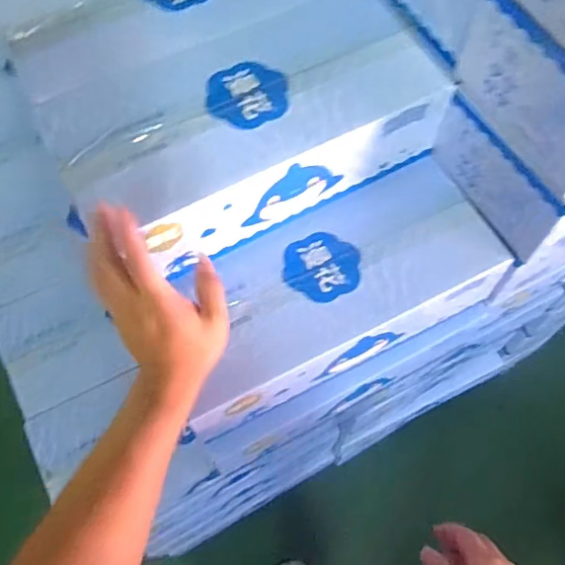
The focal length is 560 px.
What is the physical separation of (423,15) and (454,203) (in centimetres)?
21.3

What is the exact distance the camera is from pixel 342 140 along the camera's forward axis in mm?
570

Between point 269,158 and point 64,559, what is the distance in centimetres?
38.5

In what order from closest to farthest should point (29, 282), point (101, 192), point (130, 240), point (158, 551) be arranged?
point (130, 240) < point (101, 192) < point (29, 282) < point (158, 551)

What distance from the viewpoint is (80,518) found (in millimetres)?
435

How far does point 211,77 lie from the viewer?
0.601 metres

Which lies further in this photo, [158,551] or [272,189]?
[158,551]

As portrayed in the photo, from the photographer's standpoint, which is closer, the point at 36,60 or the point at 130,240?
the point at 130,240

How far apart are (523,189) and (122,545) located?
0.509 metres

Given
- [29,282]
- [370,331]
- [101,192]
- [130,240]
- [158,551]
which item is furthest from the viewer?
[158,551]

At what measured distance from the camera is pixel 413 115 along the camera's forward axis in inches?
23.99

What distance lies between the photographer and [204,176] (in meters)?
0.551

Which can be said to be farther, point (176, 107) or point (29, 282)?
point (29, 282)

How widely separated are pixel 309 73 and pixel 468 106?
6.89 inches

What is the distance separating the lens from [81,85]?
0.596 m

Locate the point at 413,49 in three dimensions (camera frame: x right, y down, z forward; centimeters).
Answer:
(14.3, -25.1, 60.3)

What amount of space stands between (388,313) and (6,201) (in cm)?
67.8

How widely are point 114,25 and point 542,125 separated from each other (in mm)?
466

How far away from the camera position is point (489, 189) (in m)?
0.630

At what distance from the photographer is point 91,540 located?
42.7 centimetres

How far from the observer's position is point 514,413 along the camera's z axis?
5.946 ft

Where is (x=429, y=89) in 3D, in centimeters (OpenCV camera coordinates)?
(15.6, -20.4, 58.8)

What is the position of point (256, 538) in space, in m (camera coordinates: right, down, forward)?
(-0.069, 0.698, 1.503)
